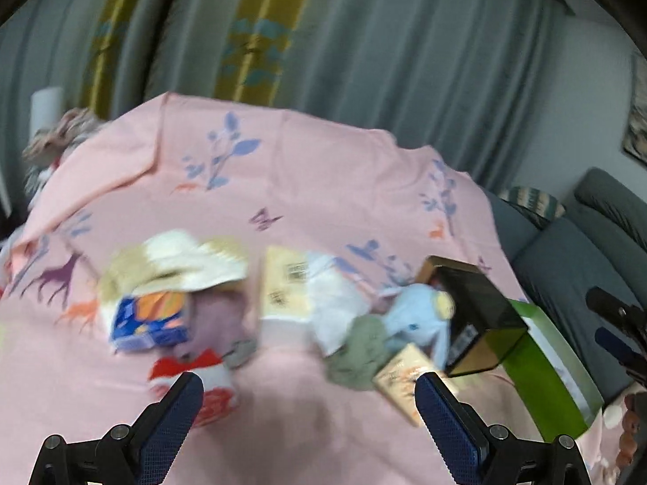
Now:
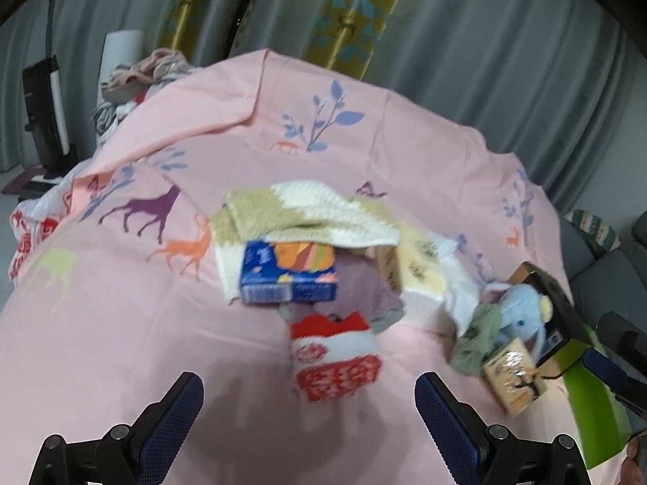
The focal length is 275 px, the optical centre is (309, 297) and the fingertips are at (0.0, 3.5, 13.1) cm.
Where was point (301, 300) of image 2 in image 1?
[163, 344]
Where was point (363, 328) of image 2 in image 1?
[212, 363]
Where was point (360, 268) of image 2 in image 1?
[220, 304]
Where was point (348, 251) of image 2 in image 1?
[205, 291]
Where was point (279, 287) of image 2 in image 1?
[138, 337]
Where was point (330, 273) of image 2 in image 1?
[176, 318]
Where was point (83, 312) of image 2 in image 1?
[14, 373]
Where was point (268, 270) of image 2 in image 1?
[130, 323]
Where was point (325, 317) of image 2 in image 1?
[176, 358]
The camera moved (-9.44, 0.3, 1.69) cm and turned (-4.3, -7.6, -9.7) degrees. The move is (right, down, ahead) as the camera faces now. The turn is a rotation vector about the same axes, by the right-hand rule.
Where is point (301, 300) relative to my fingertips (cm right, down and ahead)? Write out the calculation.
Same point in image 1: (163, 344)
Lens distortion: too large to triangulate
Depth: about 20.7 cm
Right of the camera = (x - centre x) * depth / focal length = (301 - 309) * 20.7 / 275 = -0.6 cm
Down from the camera = (y - centre y) * depth / focal length = (300 - 297) * 20.7 / 275 = 0.2 cm
From the fingertips = (right, down, depth) - fingertips = (-0.6, 0.2, 20.7) - (0.0, 3.5, 13.1) = (-0.6, -3.3, 7.6) cm
If I closed now, would that point be between the fingertips? no
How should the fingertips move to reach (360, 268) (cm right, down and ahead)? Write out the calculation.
Same point in image 1: (220, 304)
Lens distortion: small
With the camera's turn undone = (220, 304) rotated by (4.3, 7.6, 9.7) degrees = (260, 272)
Parallax in x = 260 - 360 = -100 px
Pixels from centre = 260 - 309 = -49 px
Depth = (focal length * move right - pixels from centre * move ahead) / parallax = (275 * (-9.44) - (-49) * 1.69) / (-100) = (-2596 - (-82.81)) / (-100) = -2513.19 / (-100) = 25.1 cm
Right of the camera = (x - centre x) * depth / focal length = (360 - 309) * 25.1 / 275 = 4.7 cm
Down from the camera = (y - centre y) * depth / focal length = (268 - 297) * 25.1 / 275 = -2.6 cm
From the fingertips = (right, down, depth) - fingertips = (4.7, -2.6, 25.1) - (0.0, 3.5, 13.1) = (4.7, -6.1, 12.0) cm
If I closed now, would that point be between the fingertips? no
